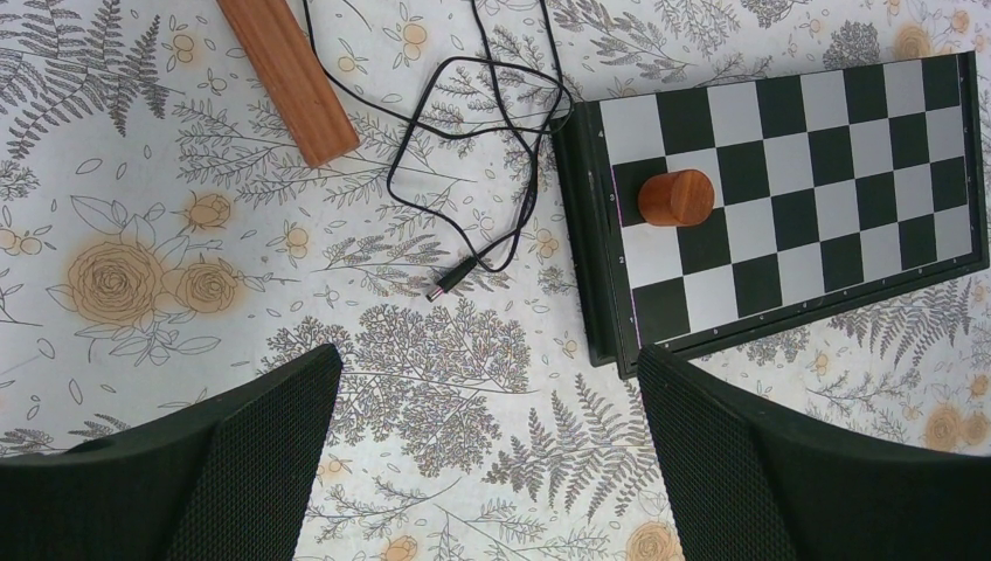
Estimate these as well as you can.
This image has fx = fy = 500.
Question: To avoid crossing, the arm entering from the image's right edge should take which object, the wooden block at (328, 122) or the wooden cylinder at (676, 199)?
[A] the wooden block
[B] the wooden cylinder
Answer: B

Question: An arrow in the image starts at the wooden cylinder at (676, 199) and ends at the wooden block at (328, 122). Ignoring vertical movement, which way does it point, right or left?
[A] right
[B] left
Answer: B

